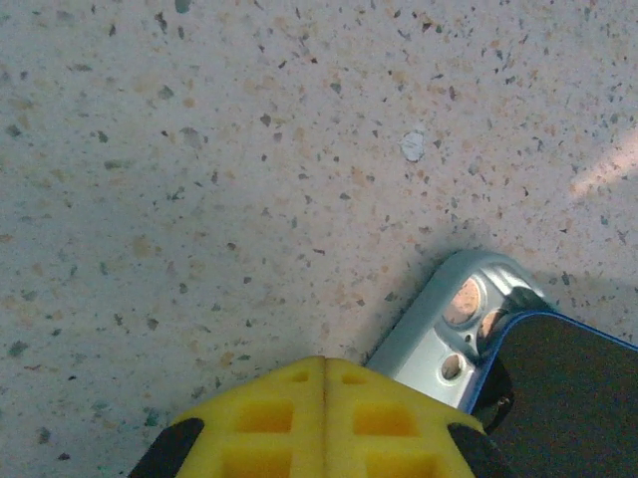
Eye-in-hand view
In this image, the depth of the surface at 108,345 is roughly 0.080 meters.
Between the surface at 125,258 and the surface at 564,344, the one that comes first in depth is the surface at 125,258.
From the viewpoint of this photo, the surface at 259,65 is 0.088 meters away.
Of the surface at 396,113 and the surface at 52,39, the camera is farther from the surface at 396,113.
The range from the camera to the surface at 162,406 is 0.085 meters.
distance from the surface at 125,258 to the surface at 52,39 is roughly 0.044 meters
A string stretched from the surface at 162,406 to the surface at 108,345 would measure 0.018 meters.
